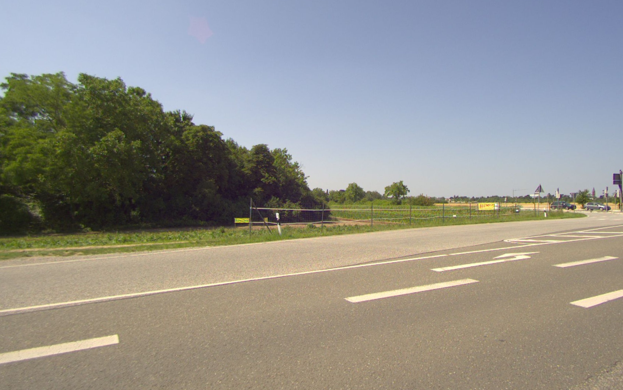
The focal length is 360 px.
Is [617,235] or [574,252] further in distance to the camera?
[617,235]

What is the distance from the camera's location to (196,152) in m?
43.9

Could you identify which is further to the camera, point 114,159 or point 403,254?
point 114,159

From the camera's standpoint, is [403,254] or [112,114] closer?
[403,254]

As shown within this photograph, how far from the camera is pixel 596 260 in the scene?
854cm

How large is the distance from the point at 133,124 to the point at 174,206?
32.8 ft

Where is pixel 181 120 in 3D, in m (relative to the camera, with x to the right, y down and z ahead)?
(-19.45, -10.69, 54.19)

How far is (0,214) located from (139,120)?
15499 mm

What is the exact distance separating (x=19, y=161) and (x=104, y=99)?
8782mm

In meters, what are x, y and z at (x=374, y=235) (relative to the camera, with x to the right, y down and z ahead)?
(2.53, 1.56, 14.61)

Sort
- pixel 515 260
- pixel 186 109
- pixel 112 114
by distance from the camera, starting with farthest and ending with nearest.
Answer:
pixel 186 109, pixel 112 114, pixel 515 260

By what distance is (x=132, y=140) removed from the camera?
107 ft

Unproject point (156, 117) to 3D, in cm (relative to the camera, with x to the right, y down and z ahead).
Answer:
(-1651, -793, 3855)

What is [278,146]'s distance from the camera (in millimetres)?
57901

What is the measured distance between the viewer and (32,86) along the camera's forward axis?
33599mm

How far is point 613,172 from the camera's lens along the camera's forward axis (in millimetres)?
58532

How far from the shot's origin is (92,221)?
37.9m

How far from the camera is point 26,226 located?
3570cm

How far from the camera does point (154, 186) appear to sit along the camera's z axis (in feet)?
143

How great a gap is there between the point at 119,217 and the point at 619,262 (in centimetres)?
4181

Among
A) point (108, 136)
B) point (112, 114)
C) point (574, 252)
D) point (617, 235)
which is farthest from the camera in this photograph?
point (112, 114)

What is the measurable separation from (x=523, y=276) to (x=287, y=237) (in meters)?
8.71

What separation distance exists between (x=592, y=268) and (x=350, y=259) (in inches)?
202
